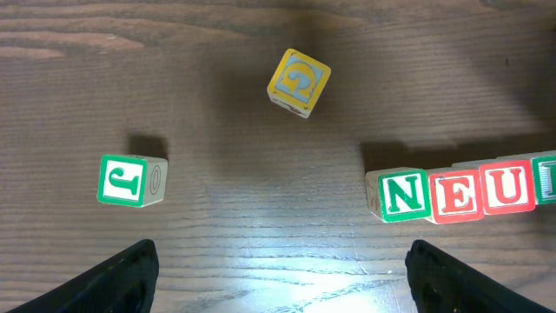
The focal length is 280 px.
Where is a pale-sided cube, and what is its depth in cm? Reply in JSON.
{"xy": [132, 177], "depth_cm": 17.4}
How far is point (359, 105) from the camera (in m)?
0.198
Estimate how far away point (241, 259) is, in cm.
20.2
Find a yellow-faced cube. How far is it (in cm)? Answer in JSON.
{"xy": [300, 78], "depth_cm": 16.9}
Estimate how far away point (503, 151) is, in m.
0.194
